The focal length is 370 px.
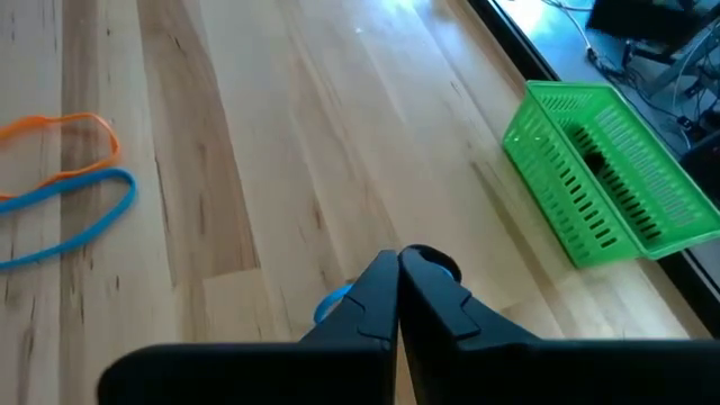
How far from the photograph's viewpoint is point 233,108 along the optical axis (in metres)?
0.247

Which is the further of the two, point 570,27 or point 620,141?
point 570,27

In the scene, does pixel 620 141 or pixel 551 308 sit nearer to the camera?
pixel 551 308

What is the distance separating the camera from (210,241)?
0.196 m

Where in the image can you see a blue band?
(334, 298)

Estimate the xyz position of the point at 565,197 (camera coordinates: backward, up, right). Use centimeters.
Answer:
(-26.8, 0.3, 14.6)

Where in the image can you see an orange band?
(56, 129)

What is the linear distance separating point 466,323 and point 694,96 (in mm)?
3426

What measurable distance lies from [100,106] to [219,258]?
12.1cm

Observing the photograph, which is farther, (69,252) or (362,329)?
(69,252)

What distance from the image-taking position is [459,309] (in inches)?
2.65

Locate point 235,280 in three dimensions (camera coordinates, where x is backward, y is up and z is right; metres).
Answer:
(-0.189, -0.041, -0.068)

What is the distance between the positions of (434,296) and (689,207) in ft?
1.038

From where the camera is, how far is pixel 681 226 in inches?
11.28

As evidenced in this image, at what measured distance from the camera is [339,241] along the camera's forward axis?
0.221 meters

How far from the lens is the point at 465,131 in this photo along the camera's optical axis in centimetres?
31.7

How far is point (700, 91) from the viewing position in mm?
2515

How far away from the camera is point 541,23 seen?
2.596 metres

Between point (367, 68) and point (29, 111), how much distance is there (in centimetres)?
23.1
